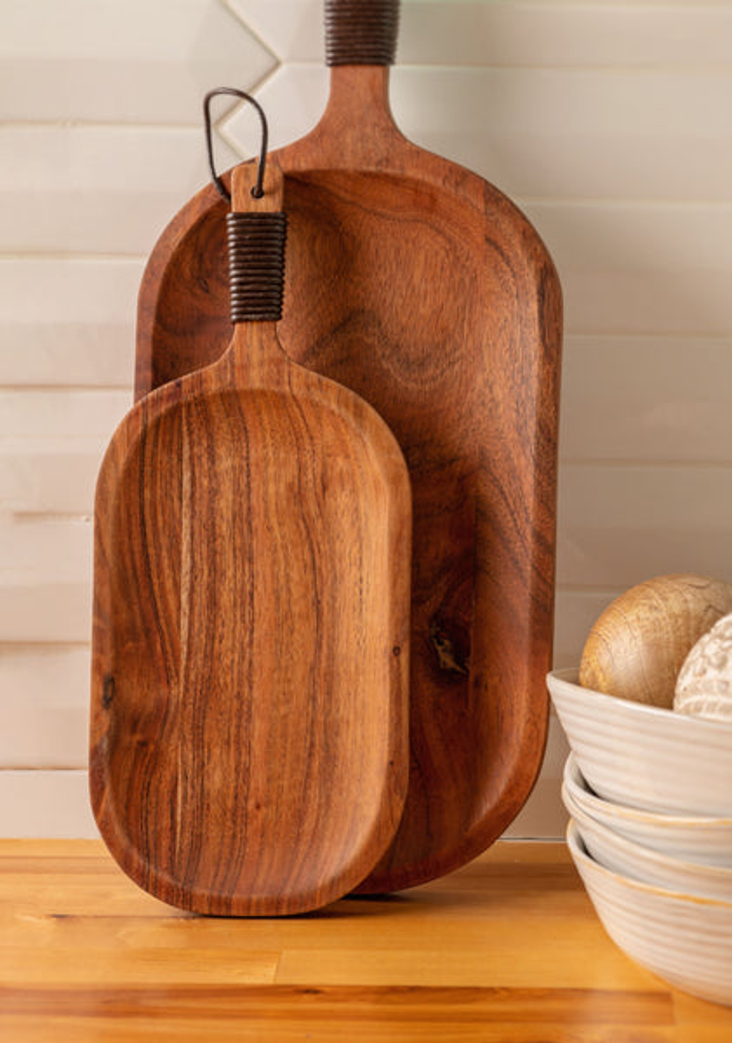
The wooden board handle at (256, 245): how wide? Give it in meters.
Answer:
0.027m
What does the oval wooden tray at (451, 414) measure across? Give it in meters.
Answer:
0.218m
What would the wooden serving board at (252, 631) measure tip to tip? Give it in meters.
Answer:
0.377m
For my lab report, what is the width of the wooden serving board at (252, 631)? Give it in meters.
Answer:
0.157m
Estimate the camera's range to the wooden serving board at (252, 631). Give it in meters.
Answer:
0.750m
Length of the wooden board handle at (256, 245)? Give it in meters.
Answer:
0.075m
